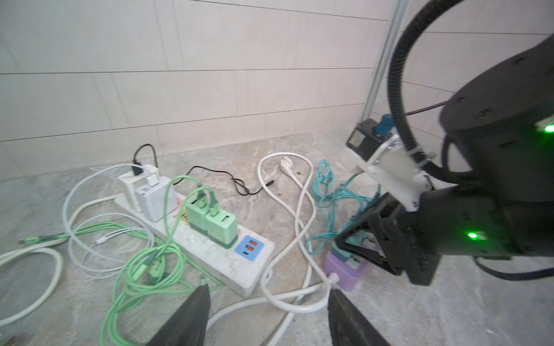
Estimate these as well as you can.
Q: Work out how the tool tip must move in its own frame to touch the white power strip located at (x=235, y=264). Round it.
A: left 4 cm, down 13 cm, forward 13 cm
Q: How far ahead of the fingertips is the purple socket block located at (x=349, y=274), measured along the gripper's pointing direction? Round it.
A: about 12 cm
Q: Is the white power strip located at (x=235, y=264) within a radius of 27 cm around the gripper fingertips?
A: yes
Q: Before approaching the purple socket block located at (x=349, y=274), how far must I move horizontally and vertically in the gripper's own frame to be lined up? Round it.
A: right 11 cm, down 13 cm
